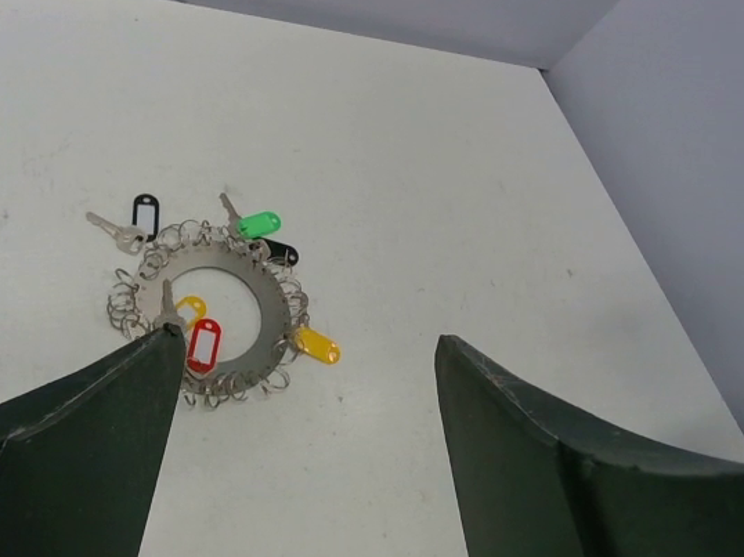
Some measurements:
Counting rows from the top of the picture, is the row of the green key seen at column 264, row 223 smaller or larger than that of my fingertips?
smaller
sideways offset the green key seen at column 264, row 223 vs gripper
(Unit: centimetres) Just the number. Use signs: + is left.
+5.7
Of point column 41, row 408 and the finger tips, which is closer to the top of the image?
the finger tips
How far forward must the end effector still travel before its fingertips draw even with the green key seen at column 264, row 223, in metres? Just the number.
0.291
